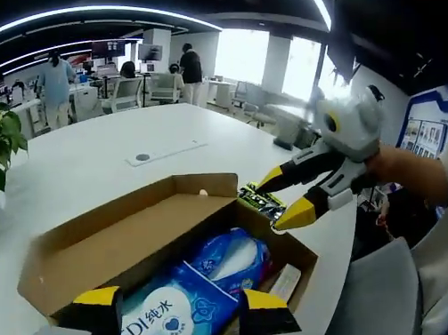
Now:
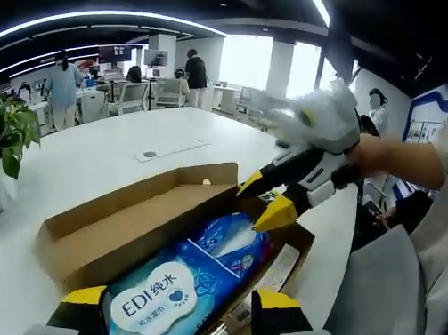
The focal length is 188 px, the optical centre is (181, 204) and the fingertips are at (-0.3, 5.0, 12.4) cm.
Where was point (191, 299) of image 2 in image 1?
[188, 328]
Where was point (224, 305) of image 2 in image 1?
[221, 330]
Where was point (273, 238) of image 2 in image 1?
[274, 256]
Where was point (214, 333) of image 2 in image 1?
out of view
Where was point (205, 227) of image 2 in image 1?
[202, 247]
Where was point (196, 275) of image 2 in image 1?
[192, 300]
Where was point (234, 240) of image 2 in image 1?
[233, 260]
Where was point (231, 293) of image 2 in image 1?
[228, 318]
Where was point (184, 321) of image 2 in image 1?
out of view
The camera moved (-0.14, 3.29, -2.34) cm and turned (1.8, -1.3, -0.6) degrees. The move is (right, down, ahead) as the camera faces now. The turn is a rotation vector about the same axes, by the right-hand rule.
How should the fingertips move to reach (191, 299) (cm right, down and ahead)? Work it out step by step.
In image 1: (188, 328)
Lens distortion: too large to triangulate
Estimated depth ≈ 19.0 cm
Right of the camera ≈ 1.1 cm
Down from the camera ≈ 10.6 cm
From the fingertips = (right, down, depth) - fingertips = (1.1, 10.6, 19.0) - (-0.3, 5.0, 12.4) = (1.4, 5.6, 6.6) cm
Between the fingers? no
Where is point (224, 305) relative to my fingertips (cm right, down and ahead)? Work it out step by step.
In image 1: (221, 330)
Lens distortion: too large to triangulate
Estimated depth ≈ 20.0 cm
Right of the camera ≈ 5.1 cm
Down from the camera ≈ 12.2 cm
From the fingertips = (right, down, depth) - fingertips = (5.1, 12.2, 20.0) - (-0.3, 5.0, 12.4) = (5.4, 7.2, 7.6) cm
Between the fingers? no
